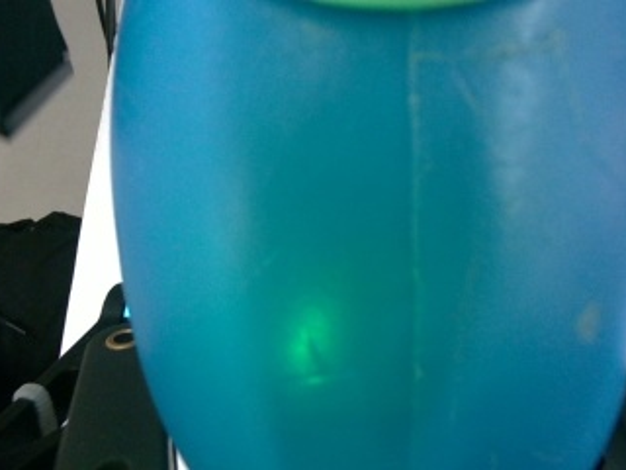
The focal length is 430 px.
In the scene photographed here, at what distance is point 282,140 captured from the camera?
0.047 m

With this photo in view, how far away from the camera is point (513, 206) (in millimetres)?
49

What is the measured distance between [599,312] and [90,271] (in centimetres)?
26.6

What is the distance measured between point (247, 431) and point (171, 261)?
2.3 cm

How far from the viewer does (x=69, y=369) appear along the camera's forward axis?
7.8 cm

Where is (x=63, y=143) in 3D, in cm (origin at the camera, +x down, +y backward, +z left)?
(-20.2, -91.5, 55.4)

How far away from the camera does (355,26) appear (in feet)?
0.149

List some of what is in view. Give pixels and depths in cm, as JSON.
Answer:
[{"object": "bottle", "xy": [390, 243], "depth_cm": 4.8}]

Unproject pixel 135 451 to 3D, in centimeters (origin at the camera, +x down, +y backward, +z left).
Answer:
(3.0, -5.7, 2.4)

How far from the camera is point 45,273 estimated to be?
1.198ft

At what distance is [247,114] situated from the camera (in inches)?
1.83

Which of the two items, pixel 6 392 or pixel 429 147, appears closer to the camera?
pixel 429 147

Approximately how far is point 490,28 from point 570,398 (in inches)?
1.78

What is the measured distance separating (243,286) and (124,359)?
3.9 centimetres

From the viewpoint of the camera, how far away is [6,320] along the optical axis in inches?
13.75

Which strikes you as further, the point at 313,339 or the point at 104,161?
the point at 104,161

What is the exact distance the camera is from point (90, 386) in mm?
67

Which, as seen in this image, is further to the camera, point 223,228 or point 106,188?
point 106,188
